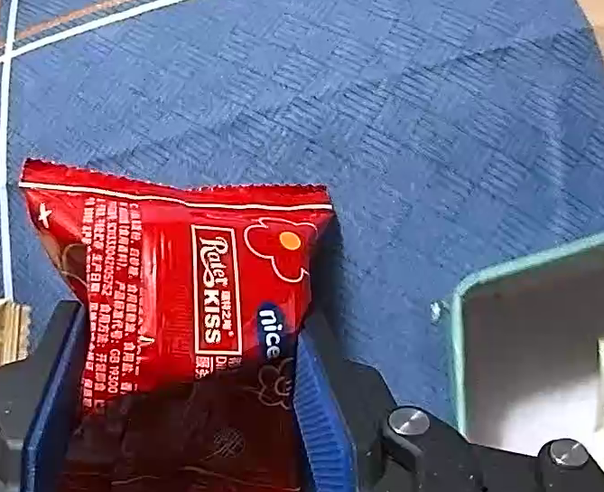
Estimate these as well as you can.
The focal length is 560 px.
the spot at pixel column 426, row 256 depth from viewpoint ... 0.14 m.
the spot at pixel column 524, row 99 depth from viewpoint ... 0.14 m.
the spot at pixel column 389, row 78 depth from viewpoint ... 0.15 m.
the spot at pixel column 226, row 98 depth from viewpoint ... 0.16 m.
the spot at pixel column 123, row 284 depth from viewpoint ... 0.09 m.
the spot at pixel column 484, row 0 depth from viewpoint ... 0.15 m.
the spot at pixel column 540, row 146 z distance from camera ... 0.14 m.
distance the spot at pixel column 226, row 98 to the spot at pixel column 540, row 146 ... 0.09 m.
